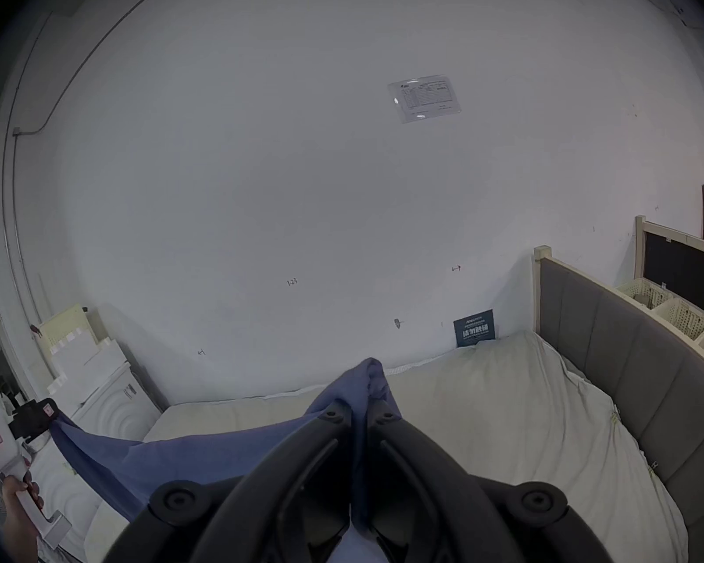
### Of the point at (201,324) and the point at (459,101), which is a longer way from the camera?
the point at (201,324)

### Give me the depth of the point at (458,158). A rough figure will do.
30 inches

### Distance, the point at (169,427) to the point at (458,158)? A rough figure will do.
69 inches

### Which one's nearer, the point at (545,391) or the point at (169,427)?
the point at (545,391)

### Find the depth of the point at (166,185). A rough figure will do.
33 inches

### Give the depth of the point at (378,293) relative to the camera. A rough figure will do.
37 inches

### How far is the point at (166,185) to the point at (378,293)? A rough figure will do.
40 inches

